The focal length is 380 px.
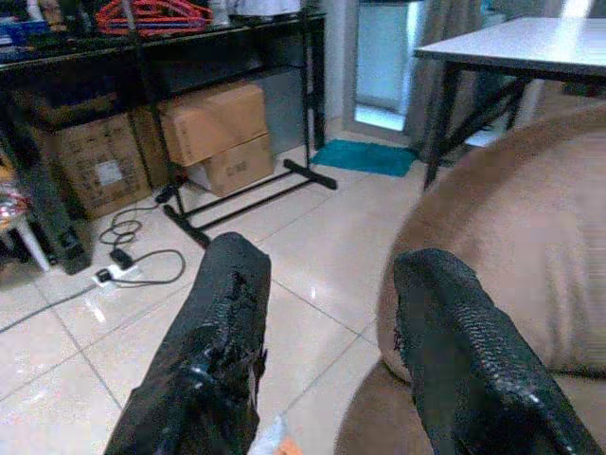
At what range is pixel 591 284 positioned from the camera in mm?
438

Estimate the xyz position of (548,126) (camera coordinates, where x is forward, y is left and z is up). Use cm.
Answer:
(46.9, -29.9, 11.8)

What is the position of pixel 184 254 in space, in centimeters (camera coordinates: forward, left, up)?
(134.0, 41.4, -10.9)

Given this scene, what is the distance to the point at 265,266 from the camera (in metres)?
0.09

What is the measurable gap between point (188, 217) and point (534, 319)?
1303 mm

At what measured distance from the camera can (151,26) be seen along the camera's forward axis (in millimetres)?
1134

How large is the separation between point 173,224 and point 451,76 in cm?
111.6

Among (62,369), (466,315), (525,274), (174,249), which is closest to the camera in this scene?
(466,315)

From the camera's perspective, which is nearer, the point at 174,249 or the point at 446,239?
the point at 446,239

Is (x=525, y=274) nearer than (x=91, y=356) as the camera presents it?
Yes

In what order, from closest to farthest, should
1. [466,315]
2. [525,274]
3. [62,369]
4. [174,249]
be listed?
[466,315] → [525,274] → [62,369] → [174,249]

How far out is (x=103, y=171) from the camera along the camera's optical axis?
149.7 centimetres

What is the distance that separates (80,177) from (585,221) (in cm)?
154.7

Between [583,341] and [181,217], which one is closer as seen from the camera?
[583,341]

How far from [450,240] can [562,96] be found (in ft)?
3.09

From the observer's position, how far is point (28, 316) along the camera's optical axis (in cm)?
114.8

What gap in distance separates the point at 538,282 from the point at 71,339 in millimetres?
1137

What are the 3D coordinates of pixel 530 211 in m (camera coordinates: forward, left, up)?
(0.424, -0.251, 0.012)

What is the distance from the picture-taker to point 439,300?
0.07 meters

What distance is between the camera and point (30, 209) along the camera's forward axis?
1.19 m

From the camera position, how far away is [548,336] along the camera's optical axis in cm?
45.1

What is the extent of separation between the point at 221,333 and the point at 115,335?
1.17m

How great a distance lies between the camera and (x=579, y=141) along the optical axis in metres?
0.44
